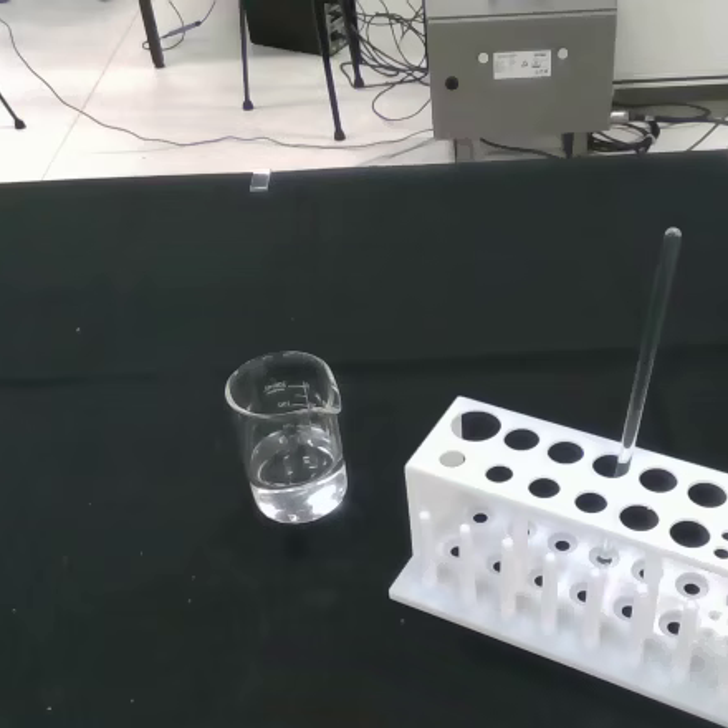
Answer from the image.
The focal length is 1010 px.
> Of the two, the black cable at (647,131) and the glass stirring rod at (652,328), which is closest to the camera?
glass stirring rod
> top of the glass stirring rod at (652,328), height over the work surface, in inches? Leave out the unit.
9.8
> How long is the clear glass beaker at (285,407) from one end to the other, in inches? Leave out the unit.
4.4
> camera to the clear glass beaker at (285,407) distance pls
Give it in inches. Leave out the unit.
27.2
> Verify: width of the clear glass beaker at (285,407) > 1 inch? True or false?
True.
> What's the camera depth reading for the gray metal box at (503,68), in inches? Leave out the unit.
98.6
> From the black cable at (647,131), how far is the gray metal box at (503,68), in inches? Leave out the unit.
21.3
